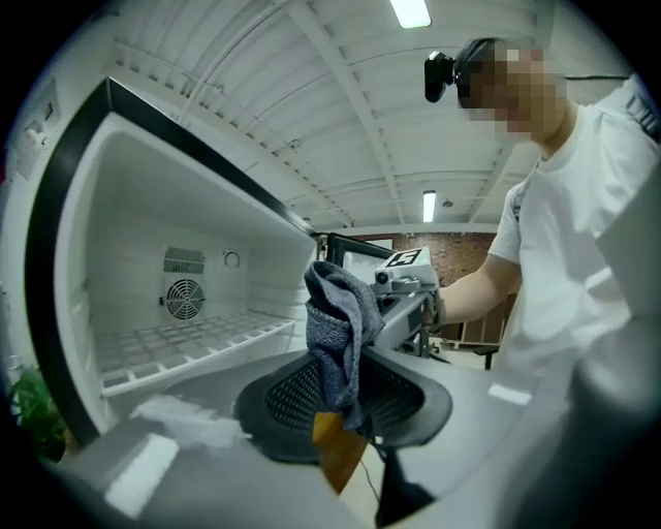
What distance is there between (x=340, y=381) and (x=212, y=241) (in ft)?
1.25

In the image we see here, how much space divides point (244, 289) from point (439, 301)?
1.483 ft

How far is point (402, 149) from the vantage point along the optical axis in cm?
172.9

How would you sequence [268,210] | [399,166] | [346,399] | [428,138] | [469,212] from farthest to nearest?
[469,212]
[399,166]
[428,138]
[268,210]
[346,399]

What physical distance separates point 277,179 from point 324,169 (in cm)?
94.9

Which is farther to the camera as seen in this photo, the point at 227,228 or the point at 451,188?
the point at 451,188

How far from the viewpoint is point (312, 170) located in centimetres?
241.3

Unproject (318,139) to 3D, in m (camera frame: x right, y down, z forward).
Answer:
(-0.242, -1.721, 1.732)

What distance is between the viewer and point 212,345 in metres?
0.17

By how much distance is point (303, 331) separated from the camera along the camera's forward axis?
0.35 m

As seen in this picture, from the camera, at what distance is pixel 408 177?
226.4 cm

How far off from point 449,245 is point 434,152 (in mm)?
2267

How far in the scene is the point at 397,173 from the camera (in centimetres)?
223.9

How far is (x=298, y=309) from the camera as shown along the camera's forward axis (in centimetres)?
36.1

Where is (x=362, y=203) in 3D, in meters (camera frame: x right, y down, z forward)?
(0.577, -1.491, 3.371)

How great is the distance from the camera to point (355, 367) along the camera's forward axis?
8.5cm

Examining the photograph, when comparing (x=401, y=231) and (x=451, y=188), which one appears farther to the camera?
(x=401, y=231)

